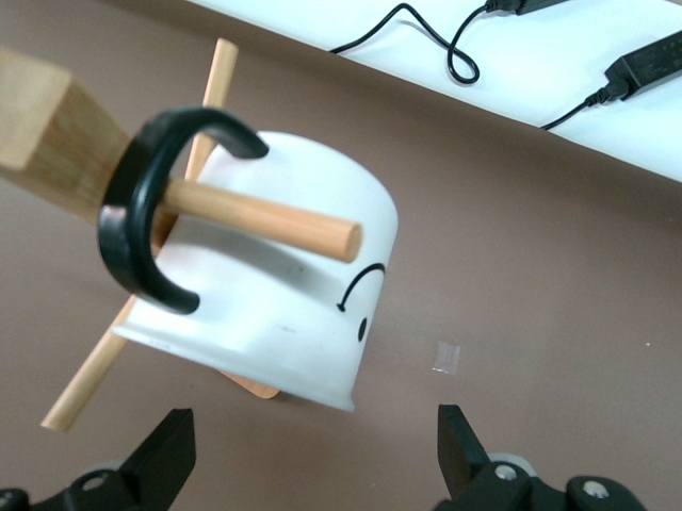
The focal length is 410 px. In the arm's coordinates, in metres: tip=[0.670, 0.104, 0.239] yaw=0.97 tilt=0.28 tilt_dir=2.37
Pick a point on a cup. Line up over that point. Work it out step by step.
Cup: at (299, 309)
Where the gripper would land: (323, 370)
Gap right in the picture ~ -0.004 m
Gap up in the picture ~ 0.040 m
Picture right, in the arm's axes = (cos(yaw), sin(yaw)) = (cos(0.97), sin(0.97)) = (0.565, 0.825)
Picture up, in the arm's axes = (-sin(yaw), cos(yaw)) = (-0.825, 0.565)
Move = gap right * picture right + gap up * picture up = -0.004 * (0.565, 0.825) + 0.040 * (-0.825, 0.565) = (-0.035, 0.019) m
New position = tip + move = (0.670, 0.104) + (-0.035, 0.019) = (0.635, 0.123) m
Length of the move = sqrt((-0.035)**2 + 0.019**2) = 0.040 m
Already lined up (within 0.02 m)? 0.040 >= 0.02, so no
